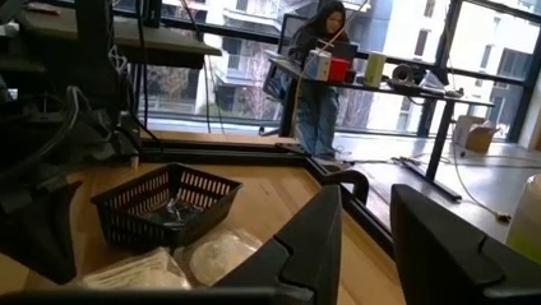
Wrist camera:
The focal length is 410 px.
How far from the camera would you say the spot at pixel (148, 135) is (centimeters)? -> Close to 79.4 centimeters.
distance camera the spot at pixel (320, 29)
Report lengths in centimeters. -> About 264.8 centimeters from the camera.
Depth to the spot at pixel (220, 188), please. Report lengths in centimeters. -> That's 58.7 centimeters.
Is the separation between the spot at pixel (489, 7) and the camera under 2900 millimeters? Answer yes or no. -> No
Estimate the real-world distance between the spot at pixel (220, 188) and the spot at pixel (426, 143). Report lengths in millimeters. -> They're about 3896 millimeters apart.
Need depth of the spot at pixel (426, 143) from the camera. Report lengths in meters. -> I'd estimate 4.100 meters.
